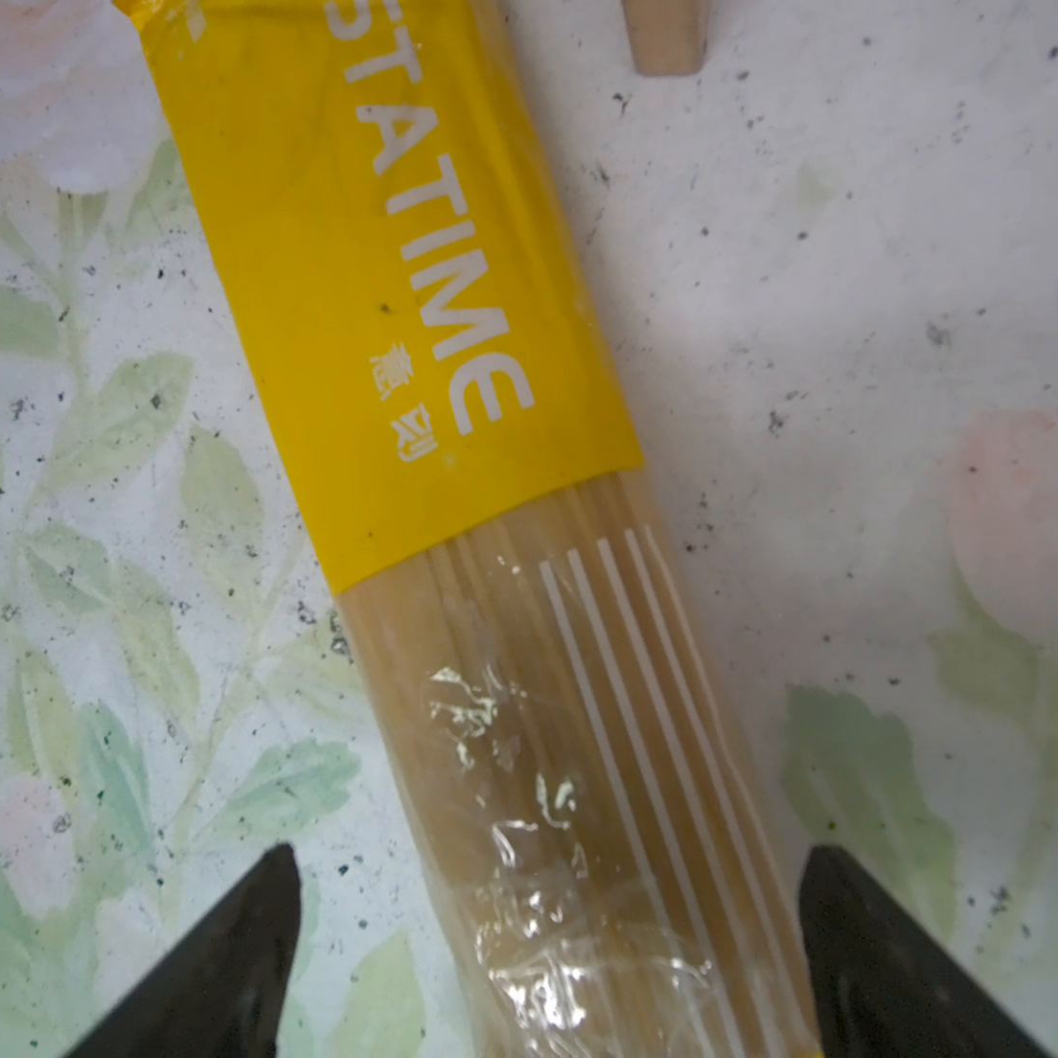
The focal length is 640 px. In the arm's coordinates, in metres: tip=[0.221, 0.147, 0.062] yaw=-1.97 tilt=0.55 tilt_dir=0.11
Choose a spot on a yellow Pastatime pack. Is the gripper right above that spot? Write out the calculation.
Yellow Pastatime pack: at (324, 41)
Going straight down, the gripper lands at: (578, 824)
Gap right in the image ≈ -0.056 m
Gap up in the image ≈ 0.146 m
Image right, in the arm's axes = (cos(yaw), sin(yaw)) = (cos(-1.97), sin(-1.97)) = (-0.389, -0.921)
Image up, in the arm's axes = (-sin(yaw), cos(yaw)) = (0.921, -0.389)
Move = gap right × image right + gap up × image up = -0.056 × (-0.389, -0.921) + 0.146 × (0.921, -0.389) = (0.156, -0.005) m
Goal = tip + move = (0.221, 0.147) + (0.156, -0.005) = (0.377, 0.142) m
Distance to move = √(0.156² + (-0.005)²) = 0.156 m
Lined up (within 0.02 m)? 0.156 ≥ 0.02, so no
